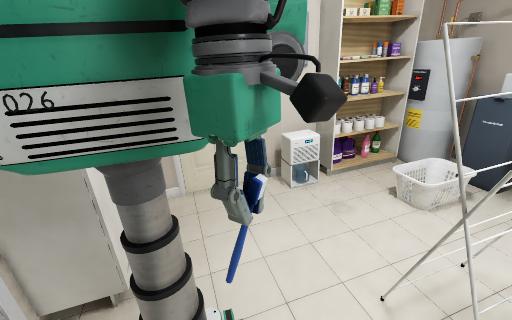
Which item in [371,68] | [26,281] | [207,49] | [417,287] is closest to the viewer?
[207,49]

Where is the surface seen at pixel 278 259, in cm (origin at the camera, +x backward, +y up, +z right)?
(-160.6, -65.0, 14.7)

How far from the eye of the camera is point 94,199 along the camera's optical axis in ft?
3.682

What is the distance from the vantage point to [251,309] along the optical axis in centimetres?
129.8

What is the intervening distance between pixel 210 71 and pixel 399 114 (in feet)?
9.793

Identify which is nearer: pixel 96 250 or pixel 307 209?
pixel 96 250

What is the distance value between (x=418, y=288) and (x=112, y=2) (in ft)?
5.755

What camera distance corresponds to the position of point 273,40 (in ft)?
1.319

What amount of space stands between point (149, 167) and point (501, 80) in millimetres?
3277

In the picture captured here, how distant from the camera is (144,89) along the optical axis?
13.73 inches

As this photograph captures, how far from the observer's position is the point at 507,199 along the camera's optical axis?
2074mm

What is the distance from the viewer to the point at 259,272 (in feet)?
4.980

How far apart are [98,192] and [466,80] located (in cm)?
313.1

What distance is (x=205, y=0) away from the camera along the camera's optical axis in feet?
0.567

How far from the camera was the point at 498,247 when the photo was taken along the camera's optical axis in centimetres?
159.5

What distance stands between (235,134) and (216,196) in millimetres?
66

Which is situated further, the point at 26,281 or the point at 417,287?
the point at 417,287

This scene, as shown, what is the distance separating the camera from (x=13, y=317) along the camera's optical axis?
1058mm

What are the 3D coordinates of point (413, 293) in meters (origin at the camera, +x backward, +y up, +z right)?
(-1.330, -0.722, 0.852)

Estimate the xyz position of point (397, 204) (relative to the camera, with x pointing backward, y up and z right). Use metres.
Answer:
(-2.098, -0.380, 1.207)

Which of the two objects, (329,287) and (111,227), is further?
(329,287)

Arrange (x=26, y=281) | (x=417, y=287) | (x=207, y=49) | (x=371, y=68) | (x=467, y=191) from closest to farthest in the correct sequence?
(x=207, y=49) → (x=26, y=281) → (x=417, y=287) → (x=467, y=191) → (x=371, y=68)

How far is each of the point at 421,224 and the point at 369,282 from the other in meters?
0.765
